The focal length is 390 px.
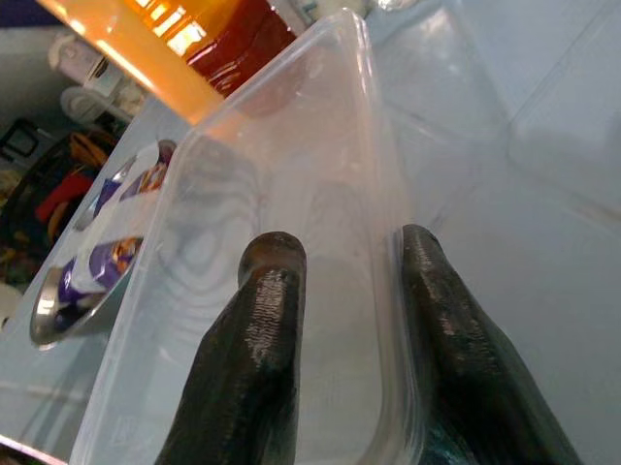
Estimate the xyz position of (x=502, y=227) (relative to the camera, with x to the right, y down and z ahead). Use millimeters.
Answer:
(57, 0, 117)

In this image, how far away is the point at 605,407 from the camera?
80 millimetres

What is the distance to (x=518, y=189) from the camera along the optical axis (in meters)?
0.12

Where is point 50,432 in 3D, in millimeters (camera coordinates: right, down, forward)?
(-165, 130, 251)

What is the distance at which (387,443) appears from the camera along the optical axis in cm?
7.2

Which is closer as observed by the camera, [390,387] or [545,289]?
[390,387]

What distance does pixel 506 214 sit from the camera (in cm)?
11.9

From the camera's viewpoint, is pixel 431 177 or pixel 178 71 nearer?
pixel 431 177

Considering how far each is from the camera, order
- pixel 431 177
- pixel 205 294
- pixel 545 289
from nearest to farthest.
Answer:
pixel 545 289
pixel 431 177
pixel 205 294

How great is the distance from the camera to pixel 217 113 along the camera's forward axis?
245 mm

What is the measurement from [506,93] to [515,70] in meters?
0.01

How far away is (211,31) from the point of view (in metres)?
0.21

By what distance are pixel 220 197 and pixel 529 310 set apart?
17.3cm

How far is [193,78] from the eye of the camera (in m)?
0.24

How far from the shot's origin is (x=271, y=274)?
7.5cm

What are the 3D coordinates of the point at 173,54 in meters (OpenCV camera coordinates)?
(-0.081, -0.103, 0.232)

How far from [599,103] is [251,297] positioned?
0.12m

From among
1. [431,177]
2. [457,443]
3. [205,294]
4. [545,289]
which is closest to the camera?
[457,443]

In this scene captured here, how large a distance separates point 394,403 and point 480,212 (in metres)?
0.07

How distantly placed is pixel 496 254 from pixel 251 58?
6.92 inches

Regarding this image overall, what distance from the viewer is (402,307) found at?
0.08 metres

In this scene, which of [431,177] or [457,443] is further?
[431,177]

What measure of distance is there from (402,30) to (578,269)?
15.4 cm
